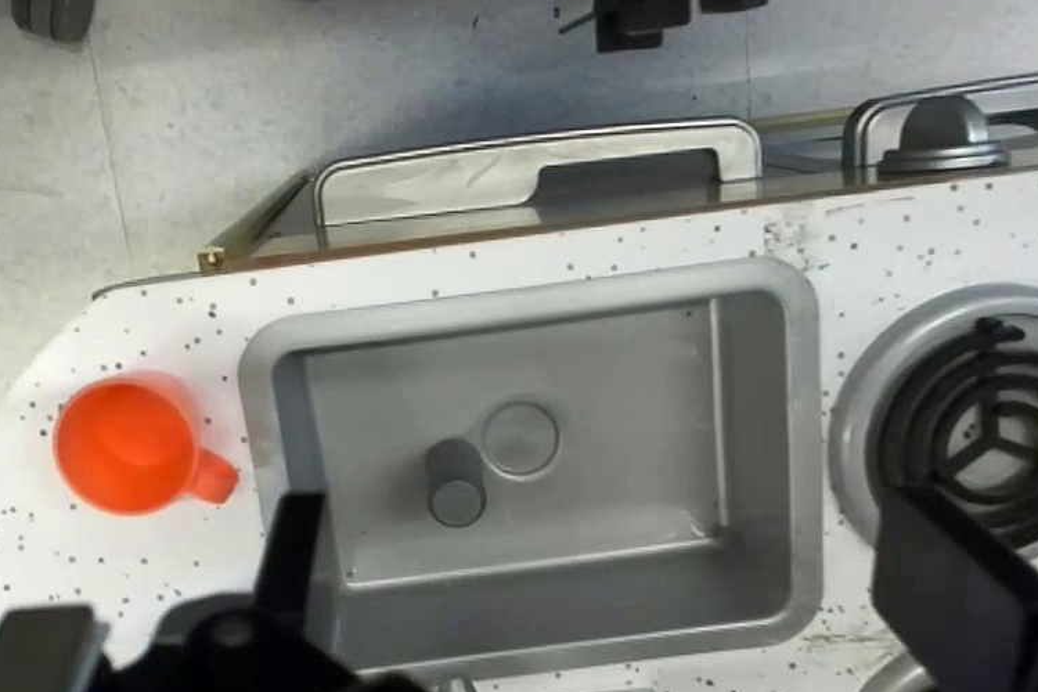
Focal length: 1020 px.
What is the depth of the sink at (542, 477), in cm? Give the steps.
Real span ≈ 17.7 cm
Edges: (520, 290), (566, 669)
Span in the image = √((566 - 520)² + (669 - 290)²) = 382 px
Depth = focal length · real span / span in the image = 1020 · 17.7 / 382 = 47.3 cm
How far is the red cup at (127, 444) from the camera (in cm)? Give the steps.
Real span ≈ 6.0 cm
Edges: (54, 454), (198, 435)
Span in the image = √((198 - 54)² + (454 - 435)²) = 145 px
Depth = focal length · real span / span in the image = 1020 · 6.0 / 145 = 42.2 cm
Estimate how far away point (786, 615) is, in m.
0.46
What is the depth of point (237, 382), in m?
0.45
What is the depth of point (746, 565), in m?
0.49
